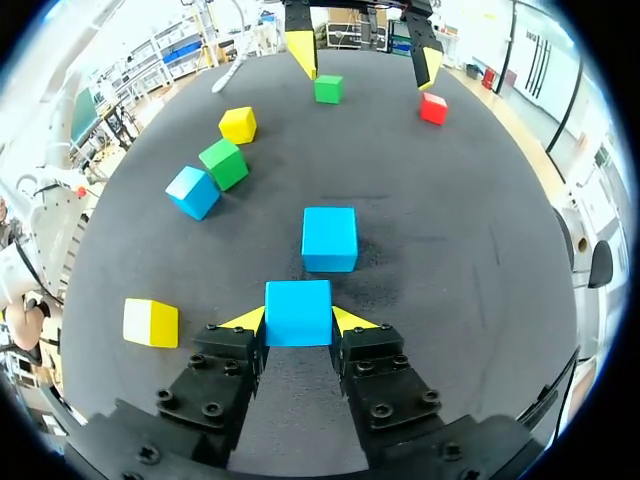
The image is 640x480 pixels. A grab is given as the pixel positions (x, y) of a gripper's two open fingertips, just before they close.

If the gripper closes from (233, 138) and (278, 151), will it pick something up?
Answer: No

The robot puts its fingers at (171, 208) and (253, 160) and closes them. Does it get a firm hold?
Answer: Yes

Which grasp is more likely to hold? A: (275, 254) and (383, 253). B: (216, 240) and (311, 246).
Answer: A

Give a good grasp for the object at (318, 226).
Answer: [[289, 245], [370, 247]]

